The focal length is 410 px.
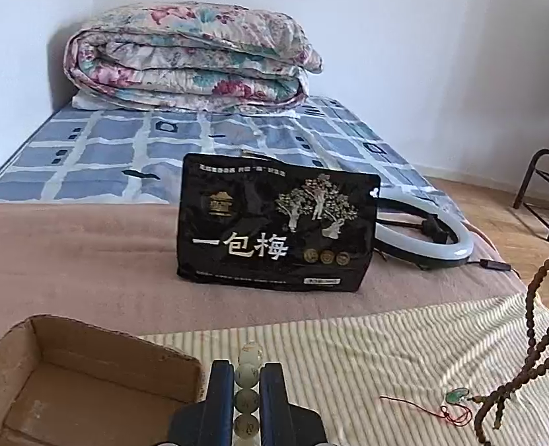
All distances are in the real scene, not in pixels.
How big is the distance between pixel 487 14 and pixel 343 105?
0.907 meters

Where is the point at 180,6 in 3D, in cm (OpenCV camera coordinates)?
(-25.6, -63.6, 104.1)

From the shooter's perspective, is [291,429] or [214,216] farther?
[214,216]

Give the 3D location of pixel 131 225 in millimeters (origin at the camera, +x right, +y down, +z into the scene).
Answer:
(-202, 1, 555)

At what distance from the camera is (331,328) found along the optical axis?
446mm

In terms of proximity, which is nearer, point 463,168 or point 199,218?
point 199,218

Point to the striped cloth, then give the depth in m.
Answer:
(374, 357), 0.417 m

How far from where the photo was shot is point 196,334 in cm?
40.2

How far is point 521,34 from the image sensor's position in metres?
1.664

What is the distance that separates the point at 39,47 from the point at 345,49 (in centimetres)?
120.7

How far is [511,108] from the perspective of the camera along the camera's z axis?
6.146 feet

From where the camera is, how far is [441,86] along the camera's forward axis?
177.2 cm

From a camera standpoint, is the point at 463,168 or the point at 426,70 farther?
the point at 463,168

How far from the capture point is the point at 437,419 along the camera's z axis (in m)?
0.354

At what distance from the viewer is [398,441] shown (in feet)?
1.075

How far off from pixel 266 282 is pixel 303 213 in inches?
3.75

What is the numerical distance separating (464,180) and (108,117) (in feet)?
5.996

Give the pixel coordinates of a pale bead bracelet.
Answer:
(247,423)

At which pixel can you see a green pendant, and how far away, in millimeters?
(457, 398), 379 millimeters

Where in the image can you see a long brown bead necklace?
(548,363)

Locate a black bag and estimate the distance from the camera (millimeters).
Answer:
[277, 224], 480 millimeters

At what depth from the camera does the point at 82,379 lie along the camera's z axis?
0.314m
